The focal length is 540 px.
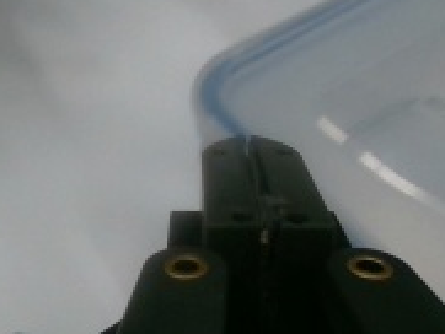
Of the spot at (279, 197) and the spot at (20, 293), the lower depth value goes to the spot at (279, 197).
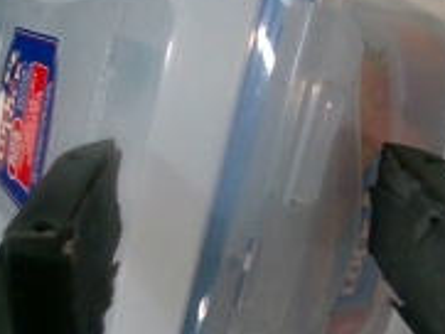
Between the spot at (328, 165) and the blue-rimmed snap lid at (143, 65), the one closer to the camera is the spot at (328, 165).
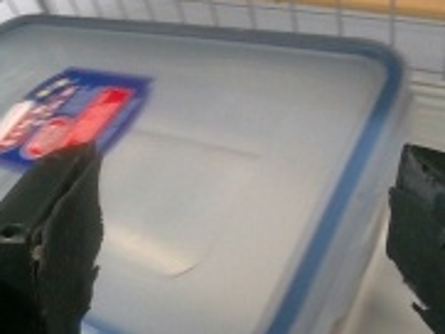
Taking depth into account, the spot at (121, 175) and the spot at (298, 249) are 6.0 cm apart.
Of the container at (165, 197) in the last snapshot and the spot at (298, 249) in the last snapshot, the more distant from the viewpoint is the container at (165, 197) in the last snapshot.
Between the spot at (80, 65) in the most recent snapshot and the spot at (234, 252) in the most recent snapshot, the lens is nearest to the spot at (234, 252) in the most recent snapshot.
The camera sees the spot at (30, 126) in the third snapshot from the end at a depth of 22.0 cm.
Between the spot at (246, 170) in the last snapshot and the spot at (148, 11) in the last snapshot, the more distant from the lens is the spot at (148, 11) in the last snapshot.
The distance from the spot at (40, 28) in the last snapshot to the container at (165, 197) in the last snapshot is 13.3 cm.
